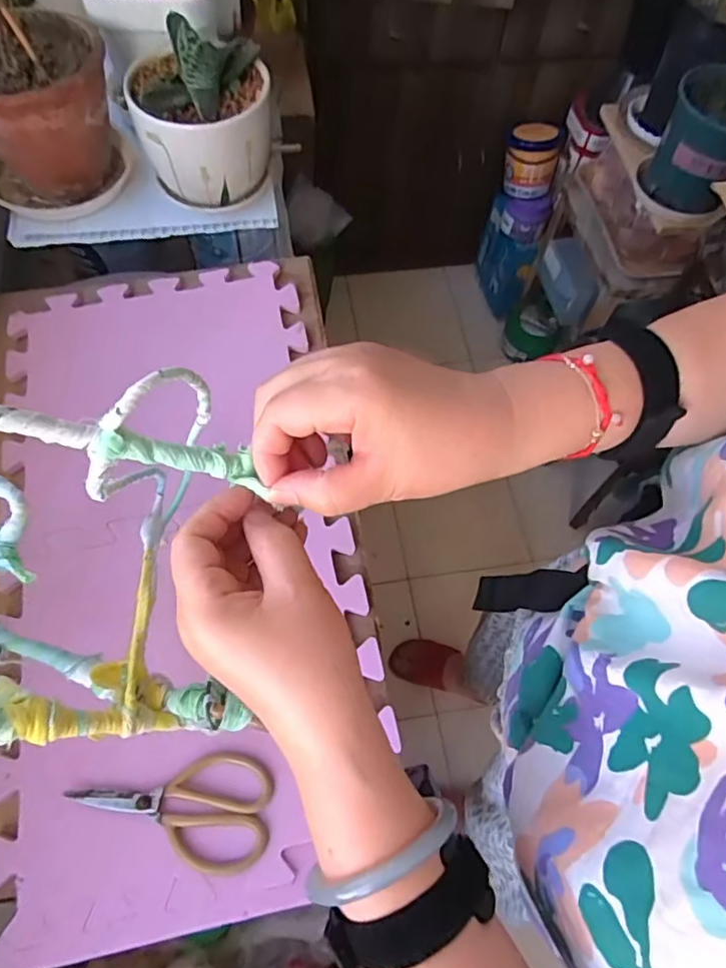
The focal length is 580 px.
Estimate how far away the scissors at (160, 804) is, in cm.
42.6
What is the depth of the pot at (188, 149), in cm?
61.6
